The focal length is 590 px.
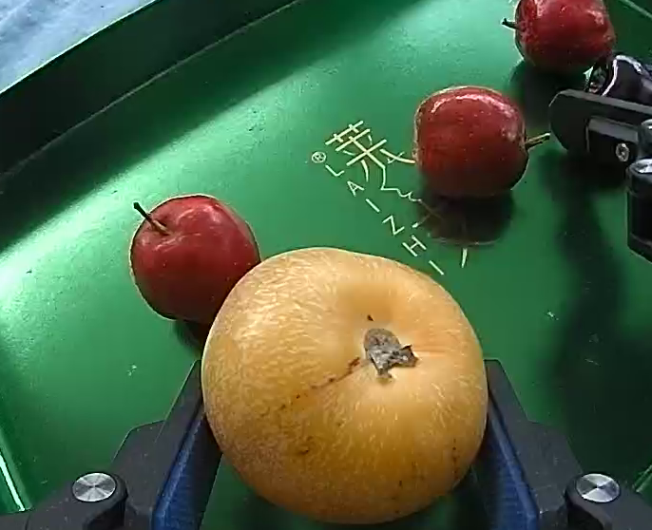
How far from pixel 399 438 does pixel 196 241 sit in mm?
73

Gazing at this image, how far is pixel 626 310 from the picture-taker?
14.6 centimetres

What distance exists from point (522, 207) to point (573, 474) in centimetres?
10.2

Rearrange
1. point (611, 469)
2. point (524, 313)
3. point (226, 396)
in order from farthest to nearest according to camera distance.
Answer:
point (524, 313) → point (611, 469) → point (226, 396)

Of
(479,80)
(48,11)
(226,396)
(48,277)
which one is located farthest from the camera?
(48,11)

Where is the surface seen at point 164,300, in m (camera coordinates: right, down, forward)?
(-0.040, 0.009, 0.141)

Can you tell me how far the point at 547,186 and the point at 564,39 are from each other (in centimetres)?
5.2

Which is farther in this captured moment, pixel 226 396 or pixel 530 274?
pixel 530 274

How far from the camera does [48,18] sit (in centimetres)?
24.6

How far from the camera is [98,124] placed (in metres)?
0.202

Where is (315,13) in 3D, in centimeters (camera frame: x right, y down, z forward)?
(-0.5, -10.2, 22.1)

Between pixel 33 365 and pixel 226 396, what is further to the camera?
pixel 33 365

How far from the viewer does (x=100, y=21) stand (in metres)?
0.238

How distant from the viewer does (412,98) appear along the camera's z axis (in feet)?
0.631

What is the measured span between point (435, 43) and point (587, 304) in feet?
0.378

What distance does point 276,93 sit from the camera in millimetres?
200

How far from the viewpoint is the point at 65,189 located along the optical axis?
18.8cm

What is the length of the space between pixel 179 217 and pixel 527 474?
0.322 ft

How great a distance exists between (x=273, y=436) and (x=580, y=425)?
85mm

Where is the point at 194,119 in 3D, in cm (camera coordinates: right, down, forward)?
(-4.7, -5.1, 19.8)

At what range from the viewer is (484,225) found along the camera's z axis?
16.4 centimetres

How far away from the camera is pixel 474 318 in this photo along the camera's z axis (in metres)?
0.150
